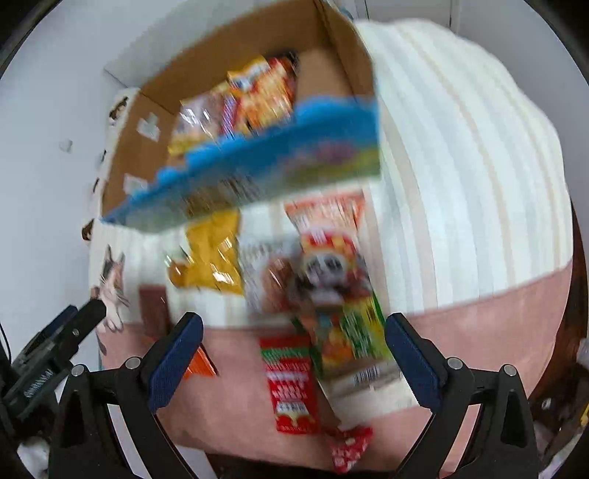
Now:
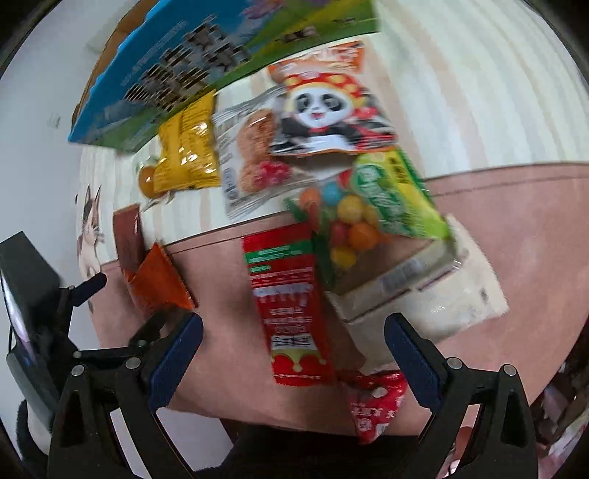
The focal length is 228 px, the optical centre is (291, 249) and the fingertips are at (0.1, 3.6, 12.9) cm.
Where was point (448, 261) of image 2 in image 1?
[395, 371]
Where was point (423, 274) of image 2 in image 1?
[379, 377]
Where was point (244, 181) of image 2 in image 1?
[264, 306]
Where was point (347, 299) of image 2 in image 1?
[331, 383]
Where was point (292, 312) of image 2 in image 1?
[292, 389]
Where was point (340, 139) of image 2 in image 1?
[335, 293]
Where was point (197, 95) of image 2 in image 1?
[223, 212]
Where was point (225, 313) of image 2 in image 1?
[241, 383]
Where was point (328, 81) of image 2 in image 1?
[332, 244]
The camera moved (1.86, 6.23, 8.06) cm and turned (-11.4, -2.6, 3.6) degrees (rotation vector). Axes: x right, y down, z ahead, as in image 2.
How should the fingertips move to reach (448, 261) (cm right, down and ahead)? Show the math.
Same point in image 1: (395, 371)
Lens distortion: too large to triangulate
Estimated depth ≈ 11.3 cm
Right of the camera ≈ 9.4 cm
Down from the camera ≈ 0.7 cm
Offset = (right, down, depth) - fingertips = (9.4, 0.7, 11.3) - (0.1, 3.6, 12.9) = (9.3, -2.9, -1.6) cm
If I closed now, would that point be between the fingertips? no
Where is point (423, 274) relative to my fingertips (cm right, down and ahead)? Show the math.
Same point in image 1: (379, 377)
Lens distortion: too large to triangulate
Estimated depth ≈ 12.1 cm
Right of the camera ≈ 8.0 cm
Down from the camera ≈ 1.5 cm
Offset = (right, down, depth) - fingertips = (8.0, 1.5, 12.1) - (0.1, 3.6, 12.9) = (7.9, -2.1, -0.8) cm
If I closed now, would that point be between the fingertips? no
